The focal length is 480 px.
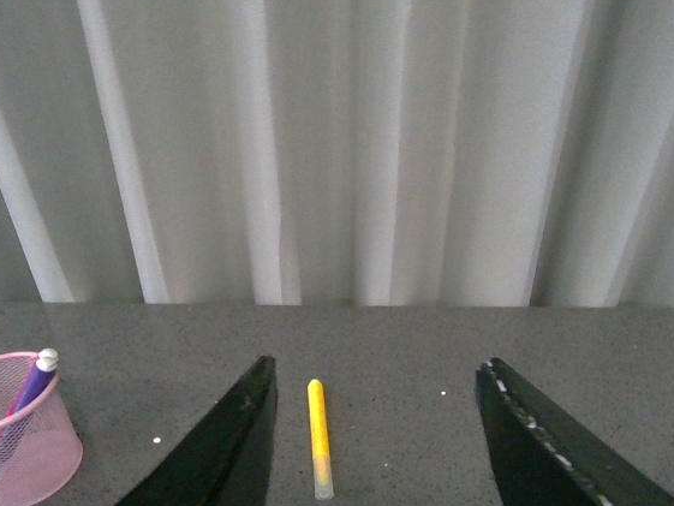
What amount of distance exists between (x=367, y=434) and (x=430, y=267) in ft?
0.935

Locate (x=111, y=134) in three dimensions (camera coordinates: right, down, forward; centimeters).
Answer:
(-25.0, -13.2, 52.6)

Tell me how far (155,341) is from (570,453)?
573mm

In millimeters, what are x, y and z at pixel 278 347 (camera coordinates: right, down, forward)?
(-70, 113, 566)

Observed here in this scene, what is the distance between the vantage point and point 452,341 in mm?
576

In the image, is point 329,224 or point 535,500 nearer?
point 535,500

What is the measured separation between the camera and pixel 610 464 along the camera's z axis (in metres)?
0.067

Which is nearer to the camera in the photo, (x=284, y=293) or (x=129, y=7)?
(x=129, y=7)

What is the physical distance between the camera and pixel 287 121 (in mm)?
546

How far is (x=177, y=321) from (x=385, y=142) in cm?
34.5

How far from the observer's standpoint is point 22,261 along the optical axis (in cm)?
66.1

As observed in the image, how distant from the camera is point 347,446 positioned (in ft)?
1.429

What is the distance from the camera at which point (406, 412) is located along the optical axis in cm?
47.2

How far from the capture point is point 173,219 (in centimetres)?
60.0

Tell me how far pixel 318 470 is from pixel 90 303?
1.390 ft

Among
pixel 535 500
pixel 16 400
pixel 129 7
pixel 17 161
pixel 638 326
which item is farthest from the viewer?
pixel 638 326

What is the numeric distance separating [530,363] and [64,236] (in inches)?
23.51

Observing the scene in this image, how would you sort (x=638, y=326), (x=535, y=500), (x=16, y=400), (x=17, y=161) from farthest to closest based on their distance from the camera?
(x=638, y=326) > (x=17, y=161) > (x=16, y=400) > (x=535, y=500)

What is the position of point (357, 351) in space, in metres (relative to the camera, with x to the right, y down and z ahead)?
(0.024, 0.116, 0.561)

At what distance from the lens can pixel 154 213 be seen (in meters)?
0.580

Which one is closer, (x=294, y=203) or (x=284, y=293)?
(x=294, y=203)

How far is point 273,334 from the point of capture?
1.940 ft

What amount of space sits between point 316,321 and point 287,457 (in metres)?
0.214
